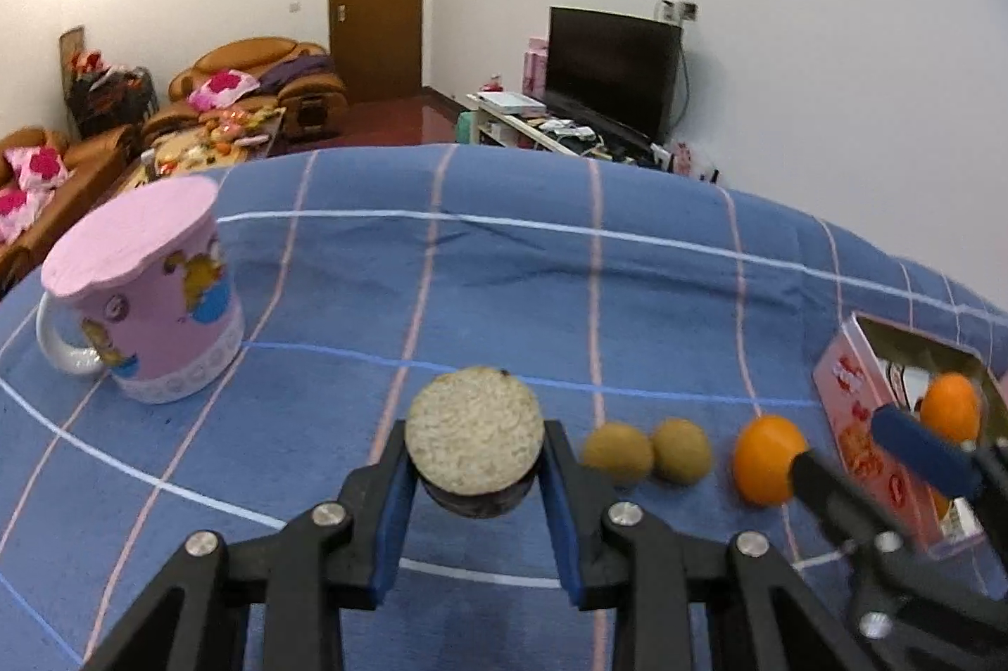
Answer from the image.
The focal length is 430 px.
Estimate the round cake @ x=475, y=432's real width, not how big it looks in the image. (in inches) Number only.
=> 1.3
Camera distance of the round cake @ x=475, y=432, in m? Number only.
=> 0.100
